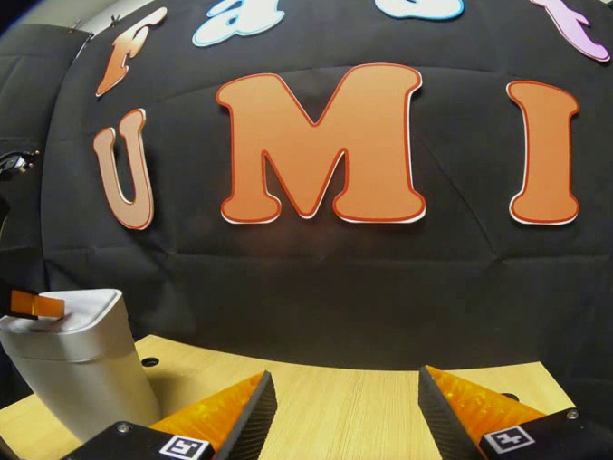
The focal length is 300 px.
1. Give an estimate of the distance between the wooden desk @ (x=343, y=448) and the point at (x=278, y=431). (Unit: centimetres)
Somewhere around 11.7 centimeters.
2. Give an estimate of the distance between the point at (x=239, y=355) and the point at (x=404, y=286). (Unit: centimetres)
Somewhere around 44.5 centimeters.
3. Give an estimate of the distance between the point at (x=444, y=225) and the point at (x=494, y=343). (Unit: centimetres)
Somewhere around 31.0 centimeters.
